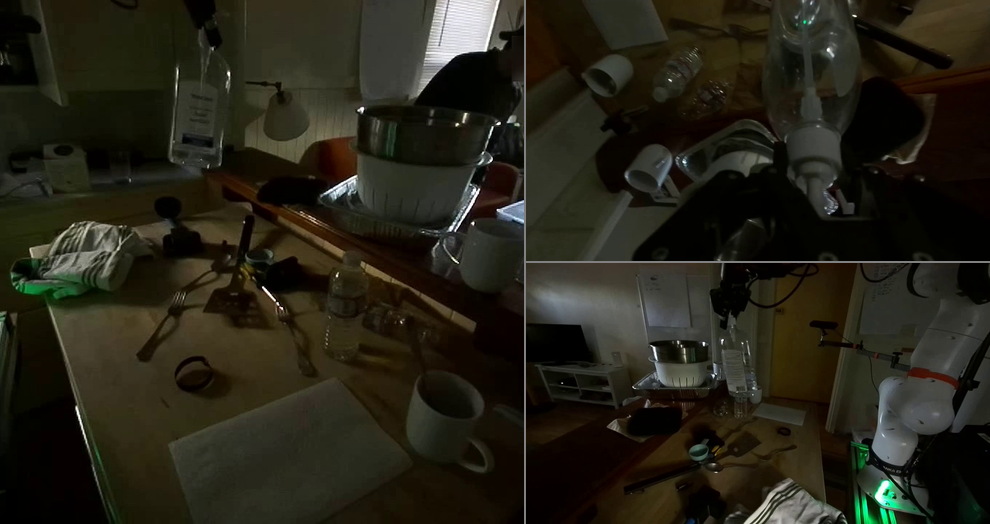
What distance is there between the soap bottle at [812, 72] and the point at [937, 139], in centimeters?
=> about 49.7 cm
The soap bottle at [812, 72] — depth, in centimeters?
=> about 16.4 cm
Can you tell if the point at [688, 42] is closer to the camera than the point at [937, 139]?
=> no
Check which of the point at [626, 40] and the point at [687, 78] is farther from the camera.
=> the point at [626, 40]
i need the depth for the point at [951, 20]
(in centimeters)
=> about 53.3 cm
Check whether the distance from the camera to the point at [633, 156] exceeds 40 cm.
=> yes
